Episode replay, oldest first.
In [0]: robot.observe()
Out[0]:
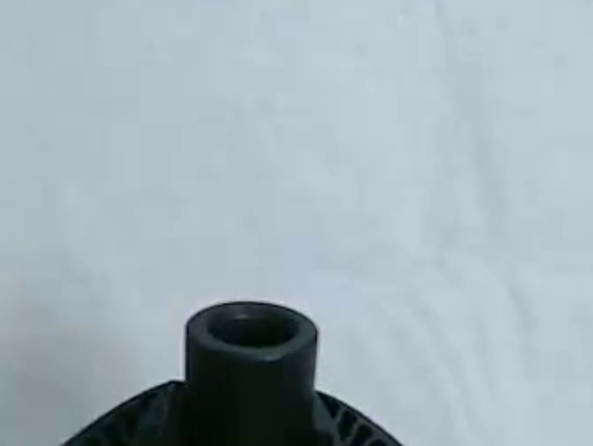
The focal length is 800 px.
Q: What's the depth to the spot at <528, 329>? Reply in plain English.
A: Looks like 20.2 cm.
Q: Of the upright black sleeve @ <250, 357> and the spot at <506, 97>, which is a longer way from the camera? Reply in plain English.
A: The farther one is the spot at <506, 97>.
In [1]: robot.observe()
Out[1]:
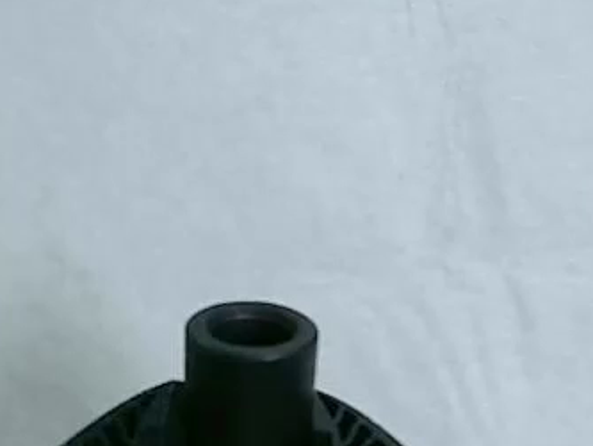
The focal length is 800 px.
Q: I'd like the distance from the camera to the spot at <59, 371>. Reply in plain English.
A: I'd estimate 19.5 cm.
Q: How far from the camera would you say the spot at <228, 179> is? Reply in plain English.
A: About 21.5 cm.
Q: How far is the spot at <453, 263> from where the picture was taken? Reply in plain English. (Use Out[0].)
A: Depth: 20.8 cm.
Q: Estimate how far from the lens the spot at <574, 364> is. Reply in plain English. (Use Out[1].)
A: That's 19.9 cm.
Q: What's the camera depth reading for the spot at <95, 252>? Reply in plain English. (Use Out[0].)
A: The camera is 20.6 cm from the spot at <95, 252>.
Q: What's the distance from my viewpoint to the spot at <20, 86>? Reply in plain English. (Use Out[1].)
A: The spot at <20, 86> sits about 22.4 cm away.
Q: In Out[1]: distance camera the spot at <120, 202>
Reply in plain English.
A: I'd say 21.2 cm.
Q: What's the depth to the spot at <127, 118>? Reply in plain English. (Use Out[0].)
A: It's about 22.1 cm away.
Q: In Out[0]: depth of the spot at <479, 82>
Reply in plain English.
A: 22.8 cm from the camera.
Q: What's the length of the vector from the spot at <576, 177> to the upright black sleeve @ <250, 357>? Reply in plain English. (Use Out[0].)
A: Straight line: 13.3 cm.
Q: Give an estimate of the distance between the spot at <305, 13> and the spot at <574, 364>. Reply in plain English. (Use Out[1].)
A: It's about 12.1 cm.
